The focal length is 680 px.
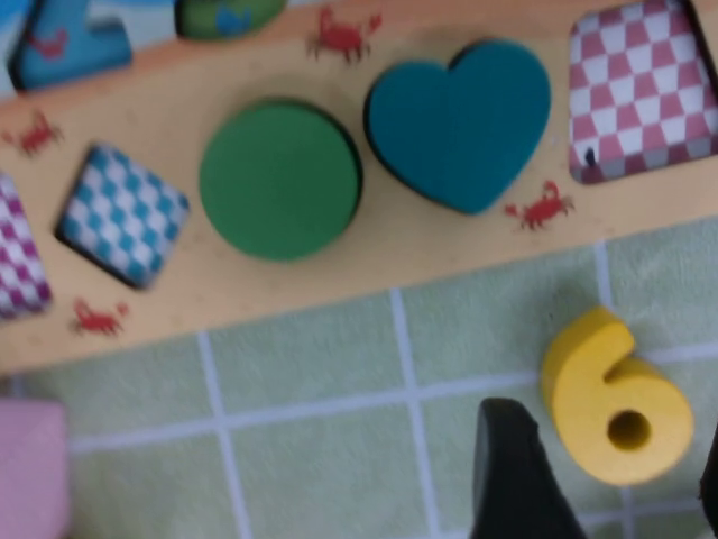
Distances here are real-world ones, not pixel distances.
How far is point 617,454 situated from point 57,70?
0.147 metres

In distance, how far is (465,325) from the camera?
0.159m

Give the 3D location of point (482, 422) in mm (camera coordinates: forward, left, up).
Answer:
(103, -18, -22)

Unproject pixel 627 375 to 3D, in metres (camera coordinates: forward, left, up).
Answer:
(0.149, -0.058, -0.022)

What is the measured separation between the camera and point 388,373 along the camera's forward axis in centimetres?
16.2

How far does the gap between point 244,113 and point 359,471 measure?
0.088 meters

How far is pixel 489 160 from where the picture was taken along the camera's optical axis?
139 mm

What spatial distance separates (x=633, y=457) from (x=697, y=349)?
29 mm

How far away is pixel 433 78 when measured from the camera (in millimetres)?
136

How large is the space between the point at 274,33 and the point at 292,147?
2.4 centimetres

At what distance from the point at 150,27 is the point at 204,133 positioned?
2.4cm

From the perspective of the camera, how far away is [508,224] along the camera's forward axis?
5.82 inches

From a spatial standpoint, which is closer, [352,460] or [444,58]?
[444,58]

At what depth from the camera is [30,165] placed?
149mm

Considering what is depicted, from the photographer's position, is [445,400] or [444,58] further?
[445,400]

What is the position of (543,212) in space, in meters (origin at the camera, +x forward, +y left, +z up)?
(0.147, -0.039, 0.014)

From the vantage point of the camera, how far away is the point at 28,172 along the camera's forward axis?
0.490 ft

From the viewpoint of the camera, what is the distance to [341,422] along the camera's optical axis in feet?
0.541

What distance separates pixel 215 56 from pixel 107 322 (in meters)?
0.065

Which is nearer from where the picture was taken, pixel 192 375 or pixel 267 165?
pixel 267 165

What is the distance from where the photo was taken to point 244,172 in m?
0.141
